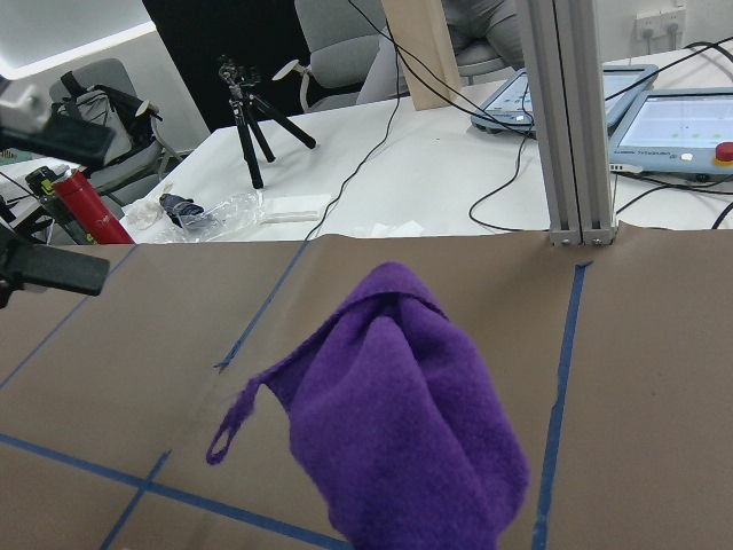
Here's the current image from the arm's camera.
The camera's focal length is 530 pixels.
The real-world distance between the surface at 674,198 and the surface at 565,32 is approximately 41.8cm.
From where the picture was taken, the surface at 351,117 is about 138.1cm away.
The surface at 490,136 and the surface at 117,344 sit about 77.5cm from each other.
Seen from the camera, the surface at 117,344 lies at a depth of 78.6cm.
The camera sees the surface at 565,32 at a depth of 45.0cm.
